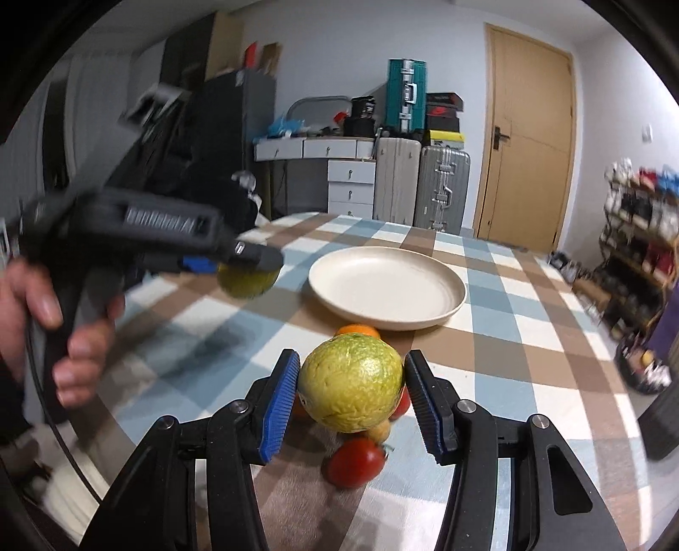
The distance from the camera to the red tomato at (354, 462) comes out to 12.3 centimetres.
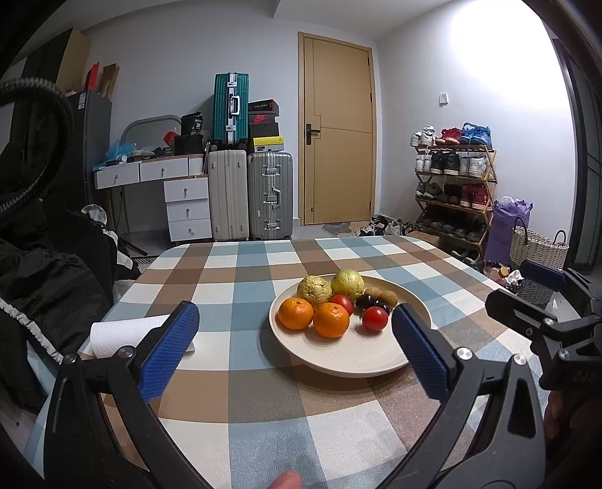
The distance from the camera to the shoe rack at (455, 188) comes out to 157.1 centimetres.
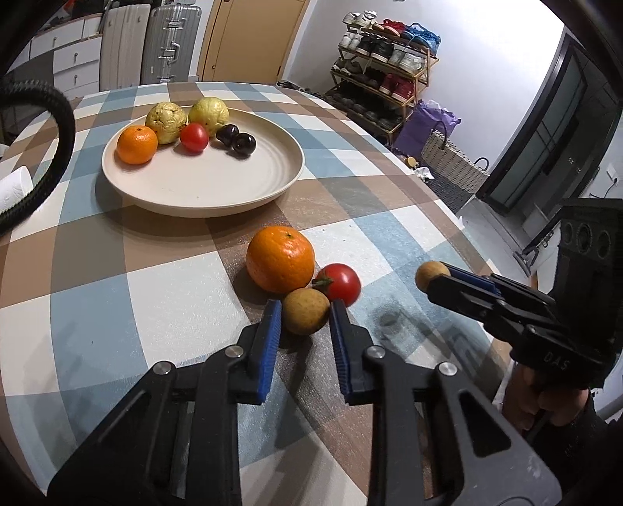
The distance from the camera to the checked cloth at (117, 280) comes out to 13.6 centimetres.
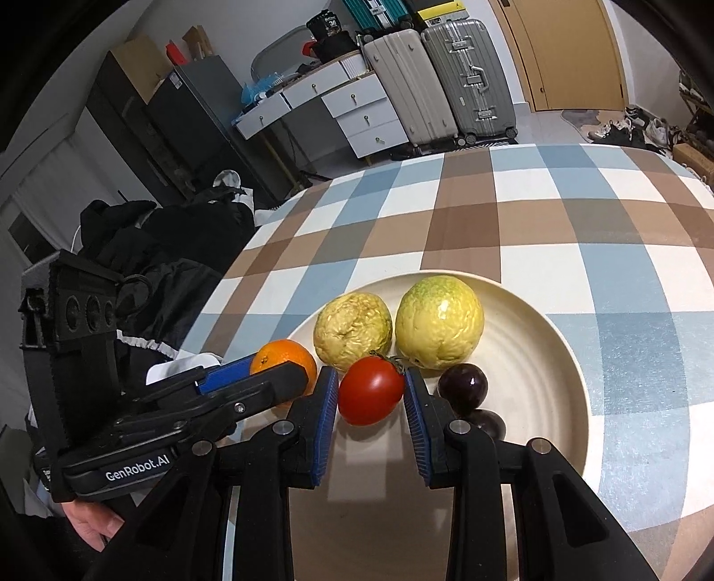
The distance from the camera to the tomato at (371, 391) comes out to 12.3 centimetres.
